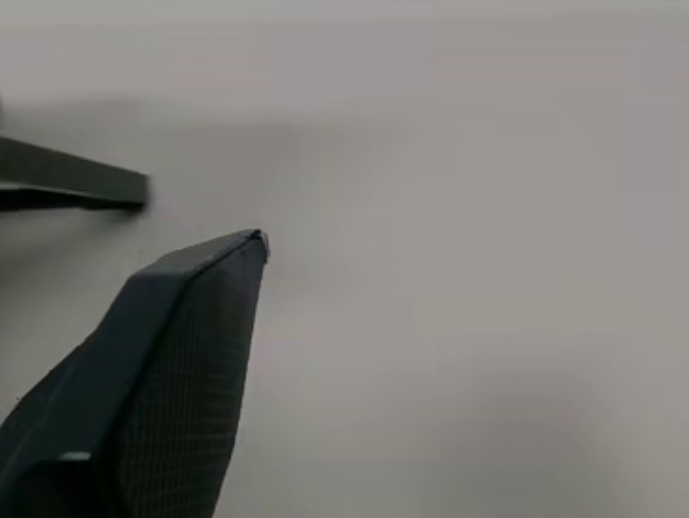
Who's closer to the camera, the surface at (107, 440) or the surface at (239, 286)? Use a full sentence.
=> Of the surface at (107, 440) and the surface at (239, 286), the camera is closer to the surface at (107, 440).
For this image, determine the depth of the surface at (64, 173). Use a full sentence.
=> Relative to the camera, the surface at (64, 173) sits at a depth of 22.1 cm.
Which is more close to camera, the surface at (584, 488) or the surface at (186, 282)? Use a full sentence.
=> Of the surface at (584, 488) and the surface at (186, 282), the camera is closer to the surface at (186, 282).
